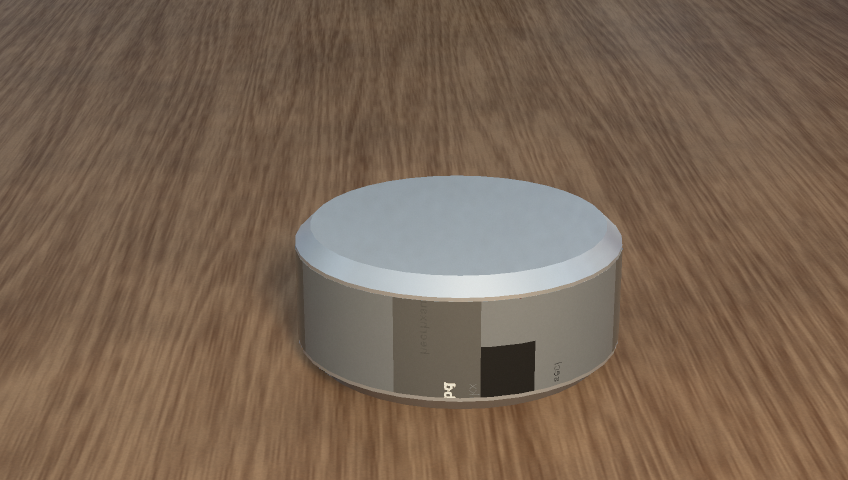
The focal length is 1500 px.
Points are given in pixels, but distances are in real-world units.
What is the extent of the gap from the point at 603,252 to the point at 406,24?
42.6 cm

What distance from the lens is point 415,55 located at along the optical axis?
28.16 inches

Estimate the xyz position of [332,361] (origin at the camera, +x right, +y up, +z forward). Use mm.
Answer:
(-23, -30, 373)

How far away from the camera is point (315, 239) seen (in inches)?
14.88

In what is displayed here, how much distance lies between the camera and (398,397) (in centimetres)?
36.4

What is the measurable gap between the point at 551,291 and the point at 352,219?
0.204 feet

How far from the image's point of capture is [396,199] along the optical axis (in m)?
0.407

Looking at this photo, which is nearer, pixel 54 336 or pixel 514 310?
pixel 514 310

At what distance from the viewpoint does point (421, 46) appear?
0.733 m

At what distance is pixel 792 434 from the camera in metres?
0.354

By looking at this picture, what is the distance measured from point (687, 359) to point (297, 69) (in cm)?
34.1

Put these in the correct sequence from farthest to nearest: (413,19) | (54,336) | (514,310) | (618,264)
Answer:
(413,19) → (54,336) → (618,264) → (514,310)

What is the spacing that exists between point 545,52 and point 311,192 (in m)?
0.232

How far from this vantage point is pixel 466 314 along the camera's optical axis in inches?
13.91

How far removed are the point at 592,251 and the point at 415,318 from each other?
4.9 centimetres

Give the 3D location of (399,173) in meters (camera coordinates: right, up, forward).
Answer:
(-0.009, 0.024, 0.543)

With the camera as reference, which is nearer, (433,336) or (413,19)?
(433,336)

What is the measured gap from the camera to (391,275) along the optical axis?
35.7 centimetres

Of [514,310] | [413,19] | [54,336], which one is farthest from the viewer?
[413,19]

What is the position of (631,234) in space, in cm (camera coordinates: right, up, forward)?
(6.7, 0.2, 48.2)

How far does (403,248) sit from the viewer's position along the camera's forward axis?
0.371 metres

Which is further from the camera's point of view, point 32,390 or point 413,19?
point 413,19

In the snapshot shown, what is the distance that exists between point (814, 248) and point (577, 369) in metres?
0.133
